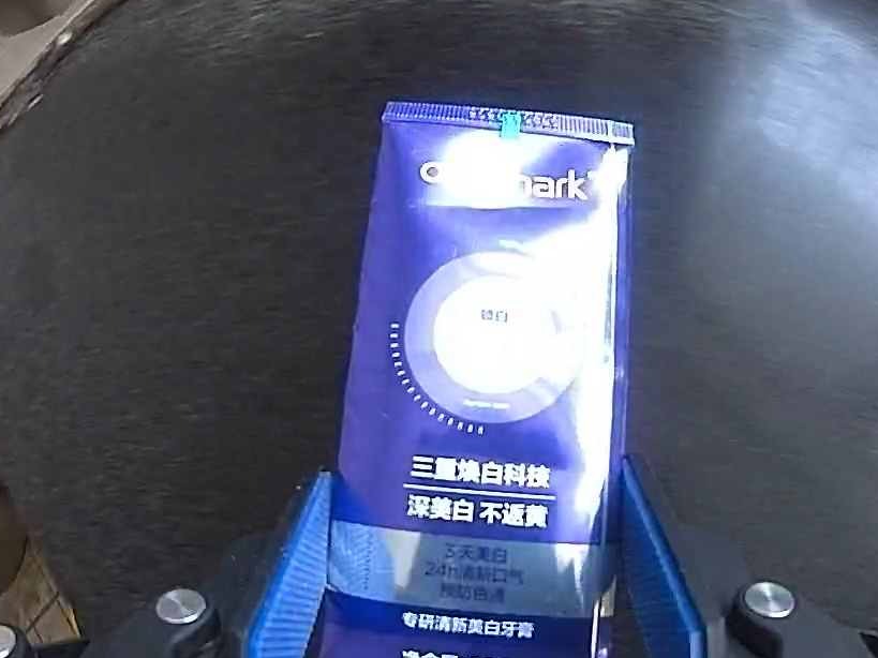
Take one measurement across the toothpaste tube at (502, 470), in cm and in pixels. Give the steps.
Physical size ≈ 4.9 cm
Edges: (339, 459), (614, 478)
Size in the image = √((614 - 339)² + (478 - 459)²) = 276 px
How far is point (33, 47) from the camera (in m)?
0.27
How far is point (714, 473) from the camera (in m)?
0.17
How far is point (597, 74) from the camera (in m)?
0.21
